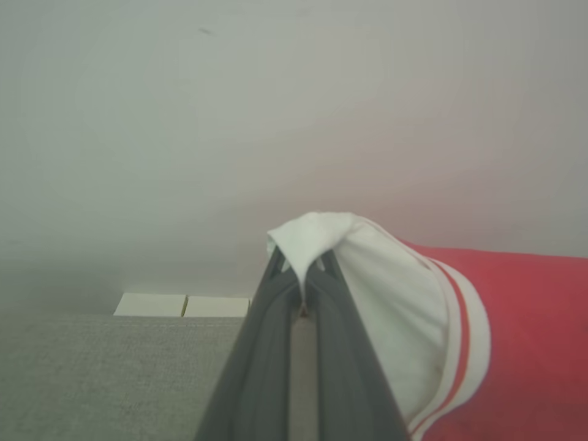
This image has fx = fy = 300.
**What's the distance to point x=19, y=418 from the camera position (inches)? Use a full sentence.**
Point x=19, y=418 sits 6.4 inches from the camera.

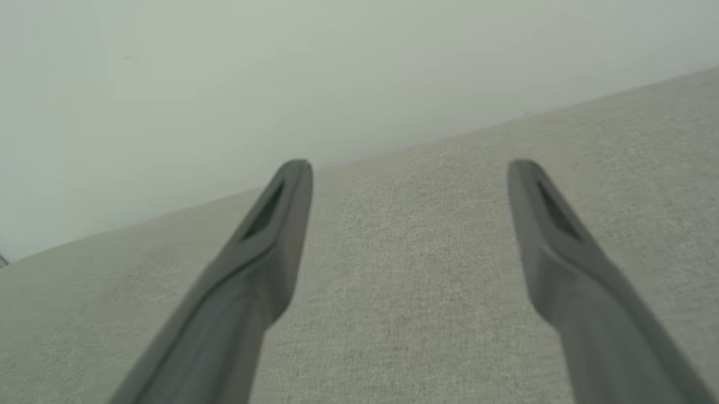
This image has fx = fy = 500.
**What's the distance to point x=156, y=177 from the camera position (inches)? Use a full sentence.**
Point x=156, y=177 sits 32.8 inches from the camera.

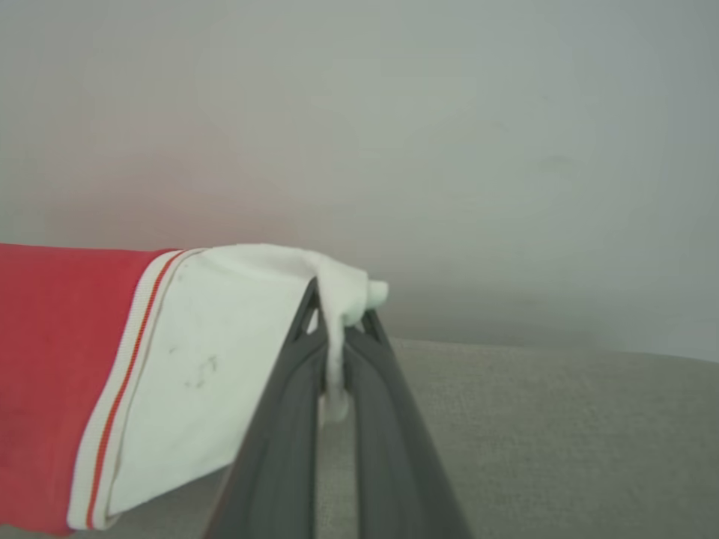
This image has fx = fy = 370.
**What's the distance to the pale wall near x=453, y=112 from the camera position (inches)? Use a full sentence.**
The pale wall near x=453, y=112 sits 11.7 inches from the camera.

